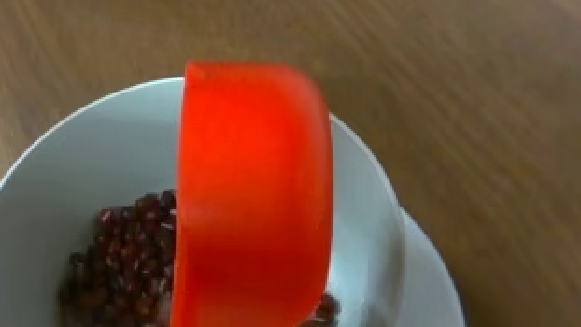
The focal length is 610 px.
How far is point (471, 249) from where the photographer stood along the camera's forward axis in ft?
0.85

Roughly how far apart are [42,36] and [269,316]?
28.8cm

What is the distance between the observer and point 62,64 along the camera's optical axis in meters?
0.32

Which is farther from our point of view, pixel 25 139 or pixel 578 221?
pixel 25 139

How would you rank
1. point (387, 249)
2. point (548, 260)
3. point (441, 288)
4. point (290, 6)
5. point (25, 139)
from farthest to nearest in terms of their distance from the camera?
point (290, 6)
point (25, 139)
point (548, 260)
point (441, 288)
point (387, 249)

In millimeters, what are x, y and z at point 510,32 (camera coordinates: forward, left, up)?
(331, -108, 66)

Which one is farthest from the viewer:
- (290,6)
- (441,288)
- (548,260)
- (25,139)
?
(290,6)

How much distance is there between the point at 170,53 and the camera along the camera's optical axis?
12.85 inches

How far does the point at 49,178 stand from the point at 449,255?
16.0 centimetres

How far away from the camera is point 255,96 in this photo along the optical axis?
11.0 centimetres

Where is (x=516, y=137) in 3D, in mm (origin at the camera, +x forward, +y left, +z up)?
(292, -98, 11)

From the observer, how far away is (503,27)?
332mm

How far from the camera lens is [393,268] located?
0.540ft

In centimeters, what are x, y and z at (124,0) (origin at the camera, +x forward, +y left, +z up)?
(35.2, 9.9, 9.7)

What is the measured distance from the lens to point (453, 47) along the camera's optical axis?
1.064ft

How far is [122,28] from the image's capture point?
1.110 feet

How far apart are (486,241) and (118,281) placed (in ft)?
0.49

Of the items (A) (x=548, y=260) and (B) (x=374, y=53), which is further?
(B) (x=374, y=53)

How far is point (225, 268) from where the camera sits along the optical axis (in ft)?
0.33

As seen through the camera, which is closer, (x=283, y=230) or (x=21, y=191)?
(x=283, y=230)

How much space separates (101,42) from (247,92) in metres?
0.25

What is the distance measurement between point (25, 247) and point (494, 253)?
181 mm

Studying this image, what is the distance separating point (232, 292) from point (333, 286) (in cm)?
10.1
